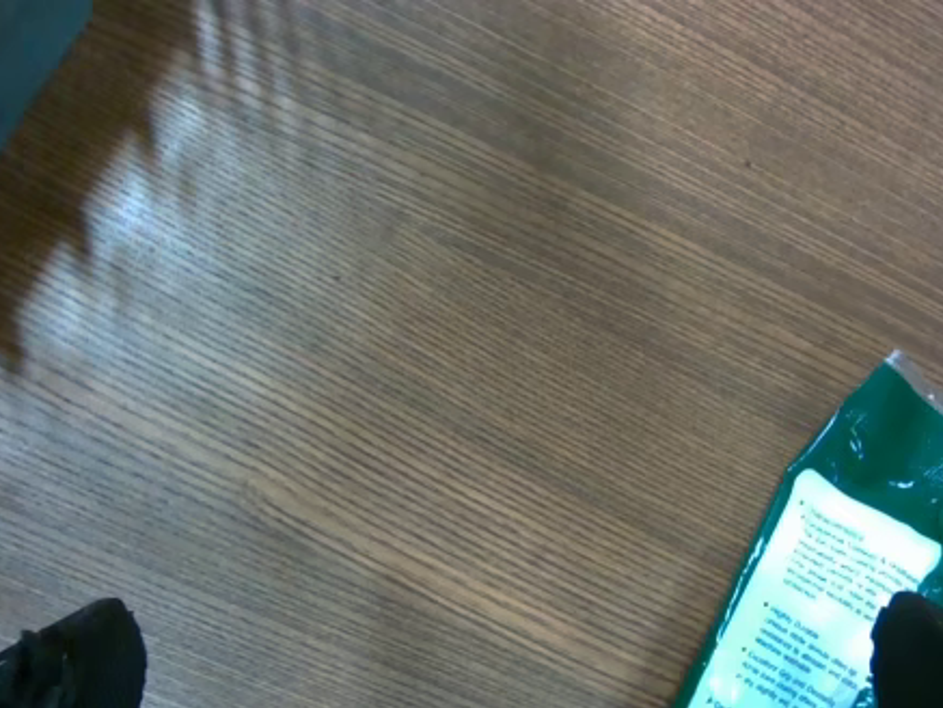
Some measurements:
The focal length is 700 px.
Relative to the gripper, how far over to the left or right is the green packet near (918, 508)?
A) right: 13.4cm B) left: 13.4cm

A

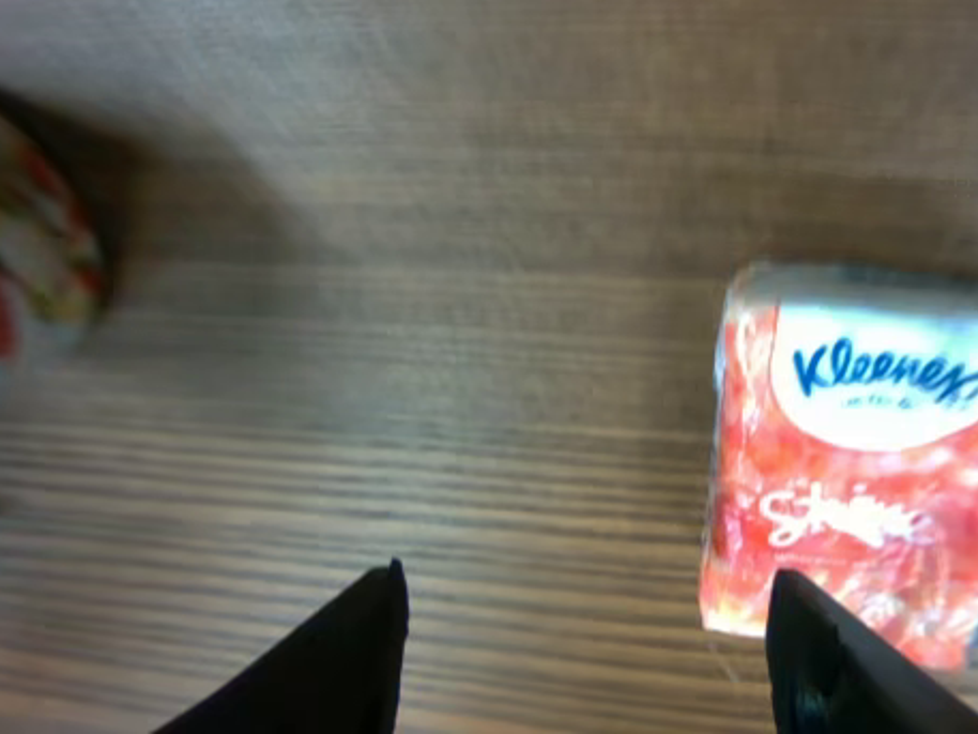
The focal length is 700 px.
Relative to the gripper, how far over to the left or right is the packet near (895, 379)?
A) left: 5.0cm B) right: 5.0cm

B

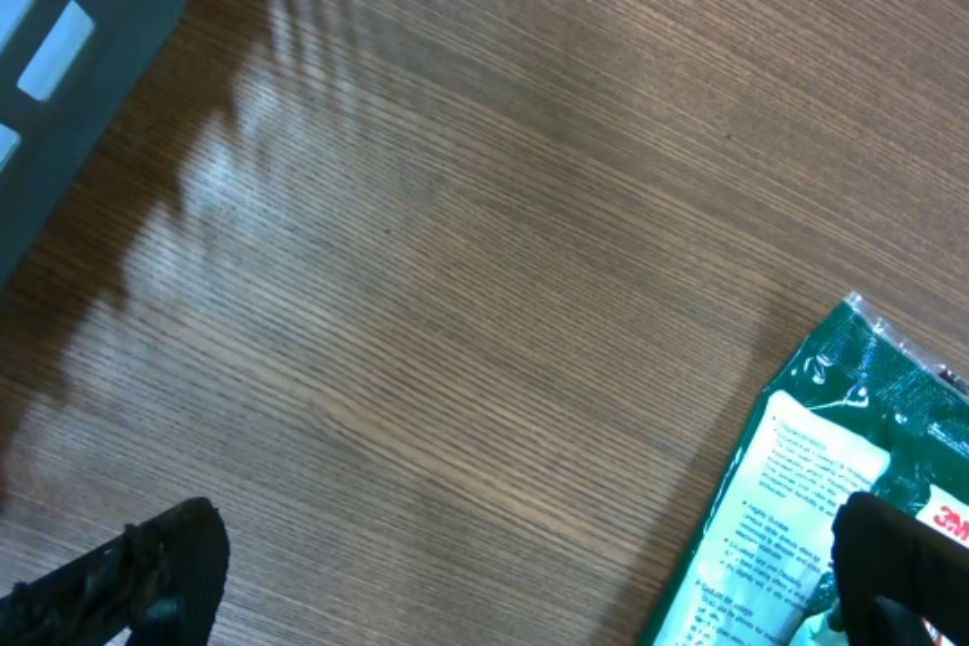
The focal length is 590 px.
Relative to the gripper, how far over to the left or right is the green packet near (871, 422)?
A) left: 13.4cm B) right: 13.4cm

B

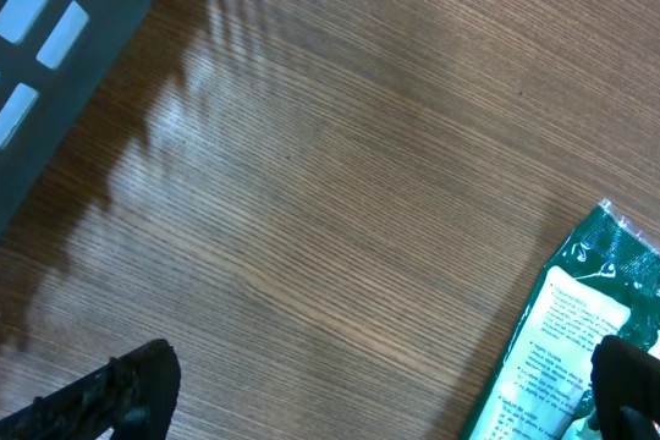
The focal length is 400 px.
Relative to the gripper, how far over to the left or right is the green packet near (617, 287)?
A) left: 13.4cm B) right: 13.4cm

B

